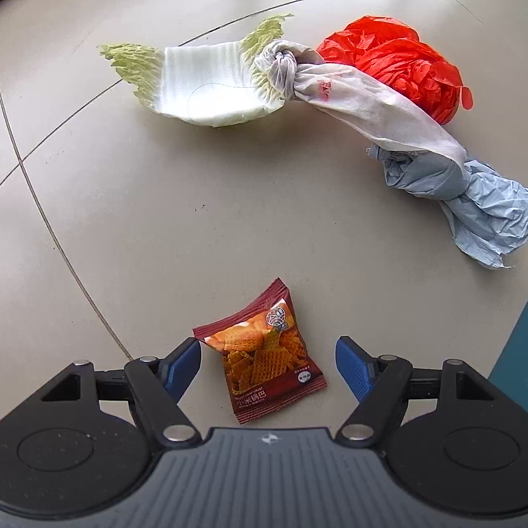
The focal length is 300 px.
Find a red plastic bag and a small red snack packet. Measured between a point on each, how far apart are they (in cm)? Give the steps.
Red plastic bag: pixel (381, 46), depth ≈ 16.6 cm
Small red snack packet: pixel (270, 371), depth ≈ 17.8 cm
Offset in the image plane ≈ 23.9 cm
Depth offset = 17.8 − 16.6 = 1.2 cm
Distance = √(offset in the image plane² + depth offset²) = √(23.9² + 1.2²) = 23.9 cm
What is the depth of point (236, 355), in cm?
17.0
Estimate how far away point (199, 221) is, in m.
0.189
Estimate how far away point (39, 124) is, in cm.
17.9
